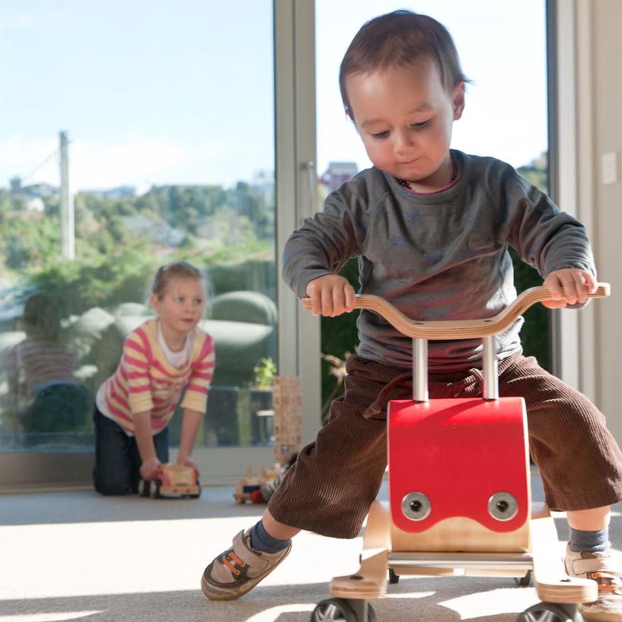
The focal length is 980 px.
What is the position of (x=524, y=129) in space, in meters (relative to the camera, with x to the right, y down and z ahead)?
(0.86, -0.72, 3.90)

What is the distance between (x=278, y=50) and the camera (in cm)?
329

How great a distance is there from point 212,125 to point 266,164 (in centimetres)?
22

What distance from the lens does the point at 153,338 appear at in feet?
9.86

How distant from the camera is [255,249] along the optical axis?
331cm

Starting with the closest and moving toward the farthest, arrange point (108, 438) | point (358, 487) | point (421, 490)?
point (421, 490), point (358, 487), point (108, 438)

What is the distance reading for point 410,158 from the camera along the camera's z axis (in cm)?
130

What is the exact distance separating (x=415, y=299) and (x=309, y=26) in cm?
214

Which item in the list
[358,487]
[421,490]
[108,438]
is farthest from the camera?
[108,438]

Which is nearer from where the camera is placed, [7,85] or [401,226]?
[401,226]

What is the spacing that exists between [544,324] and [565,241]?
3322 mm

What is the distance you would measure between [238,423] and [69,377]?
57 cm

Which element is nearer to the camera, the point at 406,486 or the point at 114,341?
the point at 406,486

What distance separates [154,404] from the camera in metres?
3.03

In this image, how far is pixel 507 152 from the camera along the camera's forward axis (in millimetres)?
4020

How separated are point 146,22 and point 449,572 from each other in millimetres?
2546

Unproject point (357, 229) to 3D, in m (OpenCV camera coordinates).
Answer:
(0.07, -0.12, 1.43)

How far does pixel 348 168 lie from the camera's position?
4.24 meters

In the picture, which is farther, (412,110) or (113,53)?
(113,53)

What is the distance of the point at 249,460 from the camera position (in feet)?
10.6

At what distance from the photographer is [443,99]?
131 centimetres

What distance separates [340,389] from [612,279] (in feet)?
6.36

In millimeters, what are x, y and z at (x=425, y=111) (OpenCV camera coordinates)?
(150, -262, 1278)
